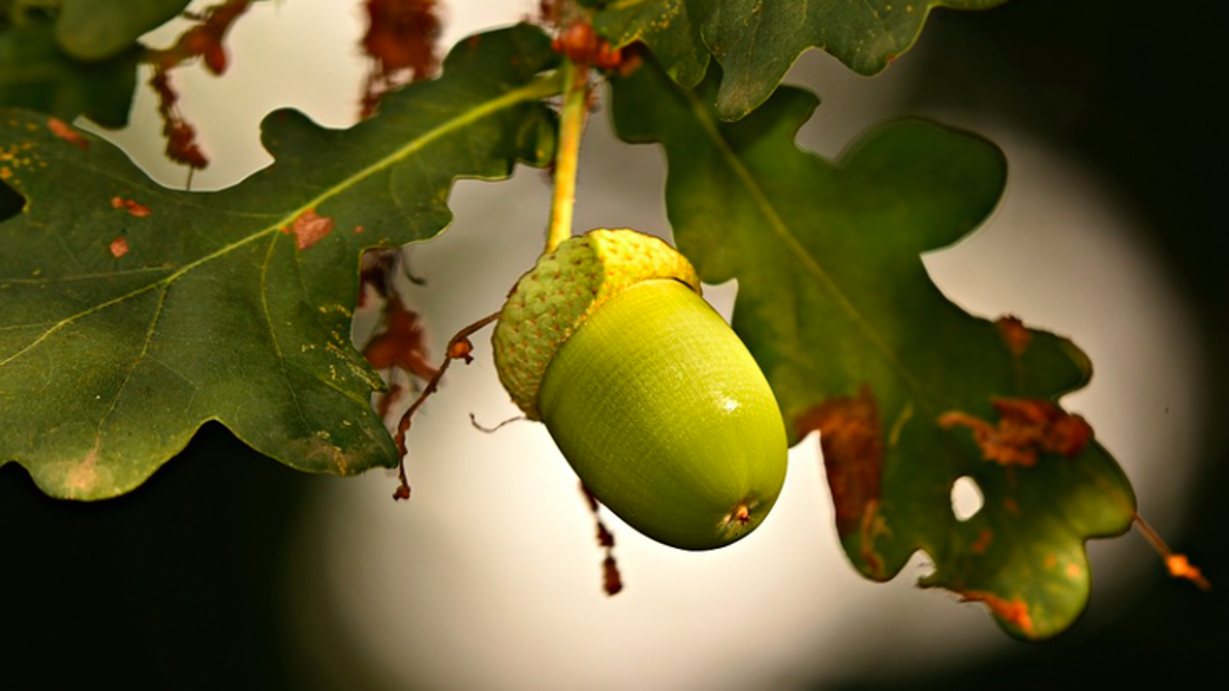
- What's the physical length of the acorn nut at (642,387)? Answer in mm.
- approx. 27 millimetres
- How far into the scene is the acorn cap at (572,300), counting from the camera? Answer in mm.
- approx. 160 millimetres
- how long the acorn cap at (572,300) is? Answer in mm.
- approx. 17 millimetres
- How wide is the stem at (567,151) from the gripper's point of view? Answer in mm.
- approx. 2 millimetres
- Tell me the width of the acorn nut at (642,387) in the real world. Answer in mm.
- approx. 16 millimetres
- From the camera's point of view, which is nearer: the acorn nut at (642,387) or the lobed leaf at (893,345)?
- the acorn nut
